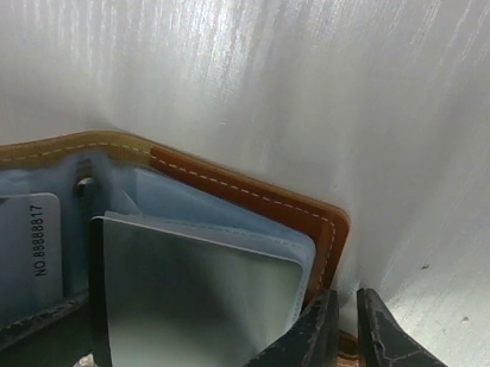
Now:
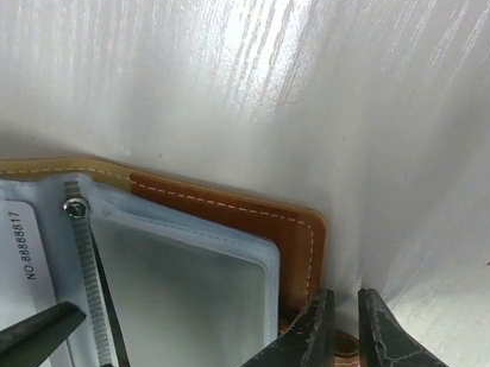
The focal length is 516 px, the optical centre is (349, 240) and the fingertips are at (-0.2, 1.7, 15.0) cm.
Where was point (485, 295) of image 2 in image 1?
[479, 290]
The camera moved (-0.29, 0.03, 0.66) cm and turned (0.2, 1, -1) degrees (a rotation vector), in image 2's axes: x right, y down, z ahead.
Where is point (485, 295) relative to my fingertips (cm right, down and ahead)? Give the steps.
Match in image 1: (479, 290)
Lens distortion: small
With the camera's turn undone = (479, 290) rotated by (-0.2, -1, 1) degrees = (469, 294)
Parallax in x = 469 - 485 = -16 px
Pixels from centre = 469 - 349 = 120 px
Depth = (focal length * move right - pixels from centre * move ahead) / parallax = (516 * (-0.29) - 120 * 0.66) / (-16) = (-149.64 - 79.2) / (-16) = -228.84 / (-16) = 14.3 cm
Right of the camera = (x - centre x) * depth / focal length = (485 - 349) * 14.3 / 516 = 3.8 cm
Down from the camera = (y - centre y) * depth / focal length = (295 - 240) * 14.3 / 516 = 1.5 cm
Offset = (right, down, depth) - fingertips = (3.8, 1.5, 14.3) - (-0.2, 1.7, 15.0) = (4.0, -0.2, -0.7) cm
Between the fingers? maybe
